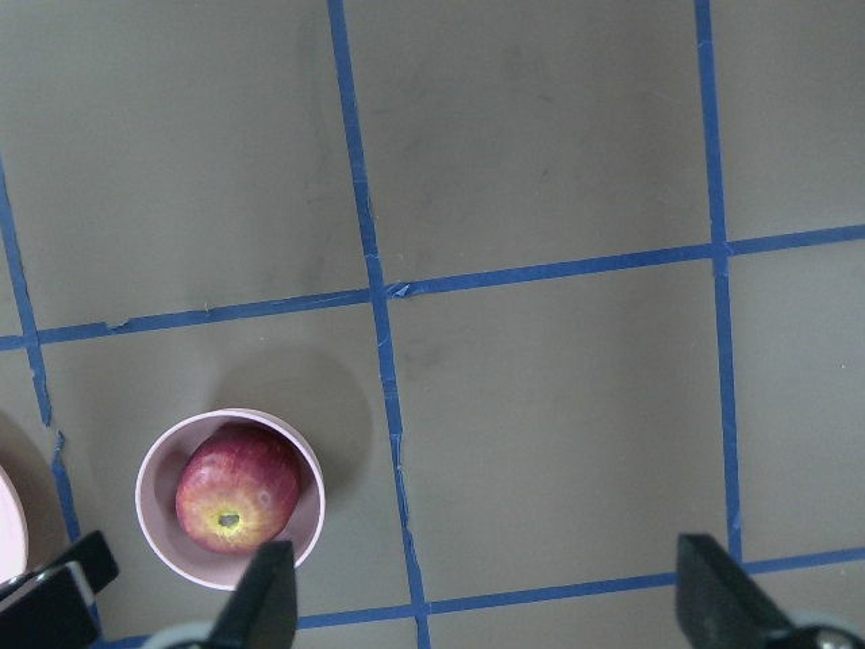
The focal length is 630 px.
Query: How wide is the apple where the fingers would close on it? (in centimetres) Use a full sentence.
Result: The real-world width of the apple is close to 7.1 cm.
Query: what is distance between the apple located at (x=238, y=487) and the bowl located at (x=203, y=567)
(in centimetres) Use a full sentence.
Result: The apple located at (x=238, y=487) and the bowl located at (x=203, y=567) sit about 7.7 cm from each other.
